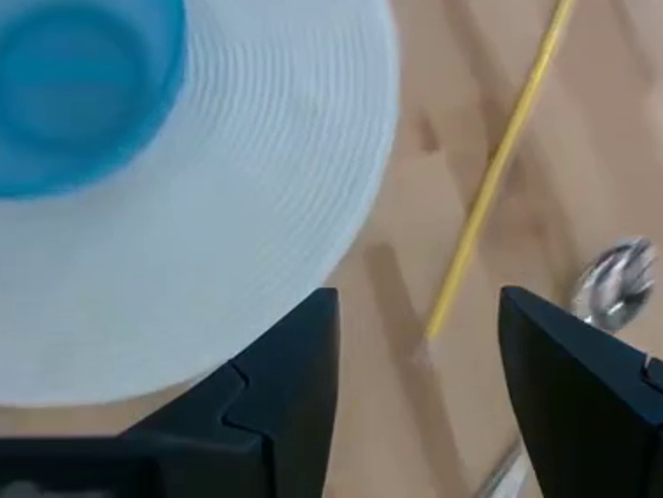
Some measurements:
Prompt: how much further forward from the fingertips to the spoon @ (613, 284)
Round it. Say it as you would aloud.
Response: twenty centimetres

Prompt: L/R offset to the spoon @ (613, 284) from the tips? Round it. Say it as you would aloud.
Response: right by thirteen centimetres

